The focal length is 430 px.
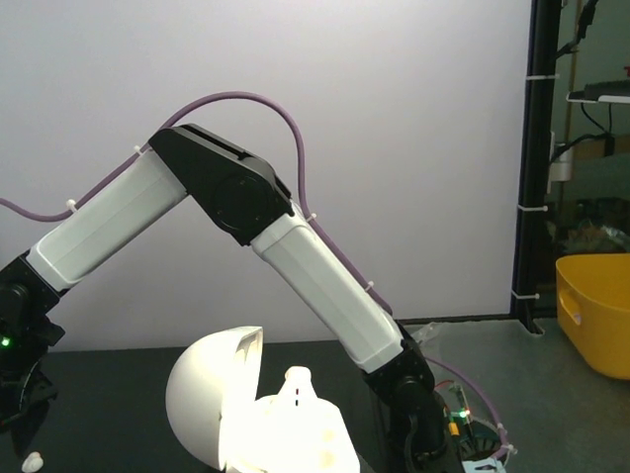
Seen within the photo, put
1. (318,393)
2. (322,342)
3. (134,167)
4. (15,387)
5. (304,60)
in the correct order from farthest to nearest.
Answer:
(322,342) → (304,60) → (318,393) → (15,387) → (134,167)

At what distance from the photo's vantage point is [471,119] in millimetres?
709

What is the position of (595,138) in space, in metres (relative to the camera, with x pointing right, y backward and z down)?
(0.449, -0.715, -0.158)

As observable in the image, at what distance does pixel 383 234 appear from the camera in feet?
2.518

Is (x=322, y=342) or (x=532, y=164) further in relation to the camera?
(x=322, y=342)

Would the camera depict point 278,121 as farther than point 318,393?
Yes

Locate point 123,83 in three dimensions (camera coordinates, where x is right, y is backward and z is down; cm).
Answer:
(-31.8, -69.3, -25.3)

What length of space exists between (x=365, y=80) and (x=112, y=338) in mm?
670

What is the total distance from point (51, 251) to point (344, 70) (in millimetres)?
501

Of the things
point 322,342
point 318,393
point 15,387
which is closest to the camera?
point 15,387

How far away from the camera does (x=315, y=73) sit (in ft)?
2.263

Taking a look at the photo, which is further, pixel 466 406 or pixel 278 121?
pixel 278 121

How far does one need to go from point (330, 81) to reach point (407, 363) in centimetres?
45.8

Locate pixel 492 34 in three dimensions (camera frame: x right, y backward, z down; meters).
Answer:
(0.268, -0.669, -0.307)

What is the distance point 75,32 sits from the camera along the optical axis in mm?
670

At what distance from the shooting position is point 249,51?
68.0cm

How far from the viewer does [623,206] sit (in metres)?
2.857

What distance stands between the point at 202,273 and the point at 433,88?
0.507 meters

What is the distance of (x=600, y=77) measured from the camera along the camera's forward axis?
2.325m

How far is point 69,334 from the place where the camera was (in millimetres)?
822

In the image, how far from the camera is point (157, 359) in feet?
2.446

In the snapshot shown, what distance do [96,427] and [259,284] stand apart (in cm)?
34.4

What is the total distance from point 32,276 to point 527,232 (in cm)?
72.1
